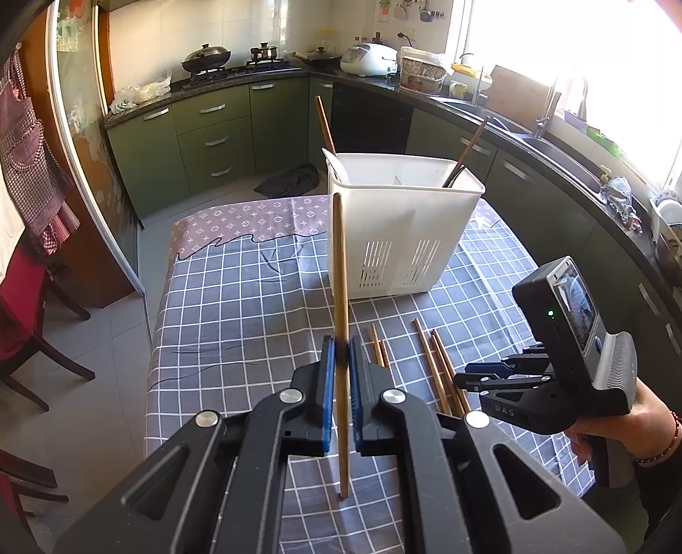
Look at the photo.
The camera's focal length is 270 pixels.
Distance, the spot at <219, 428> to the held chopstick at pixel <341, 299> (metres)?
That's roughly 0.076 metres.
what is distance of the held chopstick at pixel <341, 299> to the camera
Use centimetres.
Roughly 12.2 centimetres.
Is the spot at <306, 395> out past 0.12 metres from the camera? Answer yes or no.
No
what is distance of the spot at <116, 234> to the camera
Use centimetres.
Maybe 93.9 centimetres.
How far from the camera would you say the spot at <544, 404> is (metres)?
It's roughly 0.127 metres from the lens.
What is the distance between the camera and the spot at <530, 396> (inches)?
Looks like 5.6 inches.
